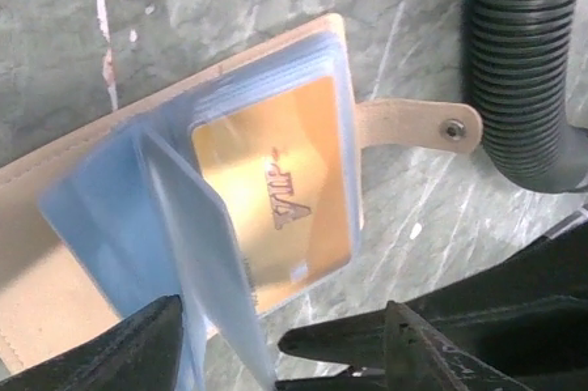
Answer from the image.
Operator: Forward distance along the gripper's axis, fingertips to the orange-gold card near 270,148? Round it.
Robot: About 7 centimetres, forward only.
